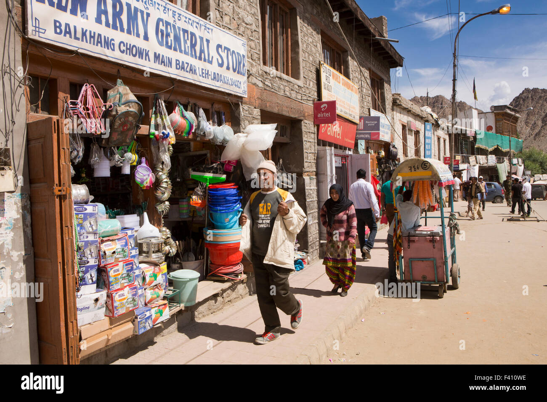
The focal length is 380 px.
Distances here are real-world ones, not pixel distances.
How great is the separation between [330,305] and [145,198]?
9.97ft

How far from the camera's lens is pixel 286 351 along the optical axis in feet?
13.4

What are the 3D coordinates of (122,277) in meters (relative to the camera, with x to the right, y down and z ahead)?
(-1.54, 0.78, 3.88)

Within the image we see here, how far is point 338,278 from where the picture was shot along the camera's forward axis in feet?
20.2

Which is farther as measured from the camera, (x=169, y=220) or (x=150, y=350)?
(x=169, y=220)

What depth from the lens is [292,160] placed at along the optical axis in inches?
340

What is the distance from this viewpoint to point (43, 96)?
3822 millimetres

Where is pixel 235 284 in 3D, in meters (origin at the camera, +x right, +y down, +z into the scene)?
(-0.58, 1.29, 5.89)

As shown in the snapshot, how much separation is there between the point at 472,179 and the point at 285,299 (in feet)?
50.3

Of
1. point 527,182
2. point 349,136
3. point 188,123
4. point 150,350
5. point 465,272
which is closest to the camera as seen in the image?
point 150,350

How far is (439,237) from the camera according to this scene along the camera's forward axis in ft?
20.3

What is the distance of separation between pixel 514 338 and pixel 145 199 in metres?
4.87

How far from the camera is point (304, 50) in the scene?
886cm

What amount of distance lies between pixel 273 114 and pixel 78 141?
4433mm

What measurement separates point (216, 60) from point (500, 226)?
13701 millimetres

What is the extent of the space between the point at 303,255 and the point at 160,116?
15.0 feet

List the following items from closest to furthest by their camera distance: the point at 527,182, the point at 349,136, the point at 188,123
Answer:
the point at 188,123 < the point at 349,136 < the point at 527,182

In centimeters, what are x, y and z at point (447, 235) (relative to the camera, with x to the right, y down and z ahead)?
(297, 59, 655)

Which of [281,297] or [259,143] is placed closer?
[281,297]

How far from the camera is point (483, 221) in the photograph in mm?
16969

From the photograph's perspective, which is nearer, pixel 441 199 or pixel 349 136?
pixel 441 199

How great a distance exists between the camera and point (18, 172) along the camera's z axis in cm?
338

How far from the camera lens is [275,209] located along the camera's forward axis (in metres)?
4.35
